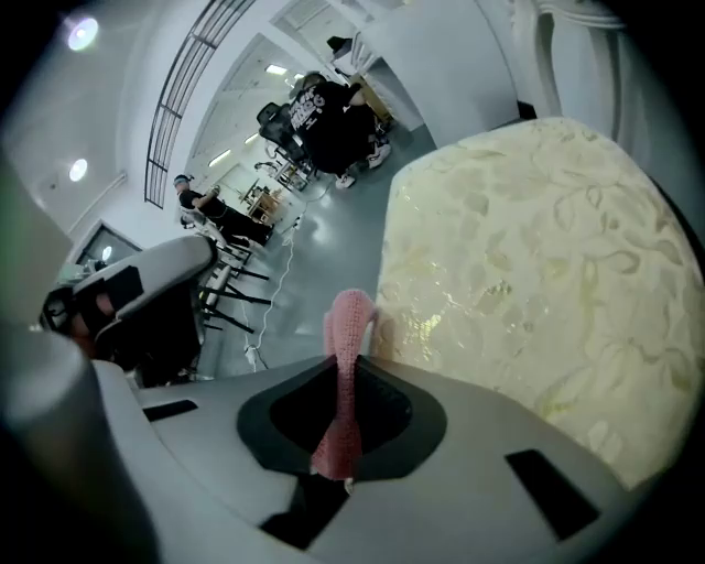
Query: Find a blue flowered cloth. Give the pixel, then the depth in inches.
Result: Not in frame.
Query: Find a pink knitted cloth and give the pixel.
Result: column 345, row 332
